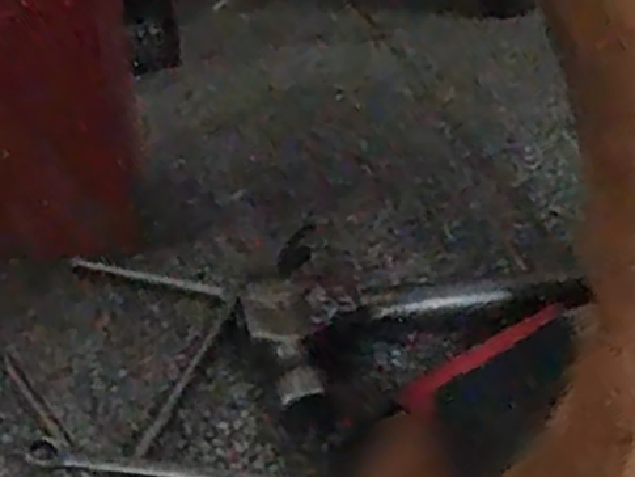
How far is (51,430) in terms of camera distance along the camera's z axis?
0.42m

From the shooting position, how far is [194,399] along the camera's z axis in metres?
0.43

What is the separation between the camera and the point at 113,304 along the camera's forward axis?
0.49 m

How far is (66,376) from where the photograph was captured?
0.45 meters

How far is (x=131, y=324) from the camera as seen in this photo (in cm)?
48.0

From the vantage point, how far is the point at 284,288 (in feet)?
1.47

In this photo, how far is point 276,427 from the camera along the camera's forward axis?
416mm

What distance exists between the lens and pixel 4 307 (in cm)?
48.2

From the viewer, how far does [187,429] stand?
41.7 centimetres
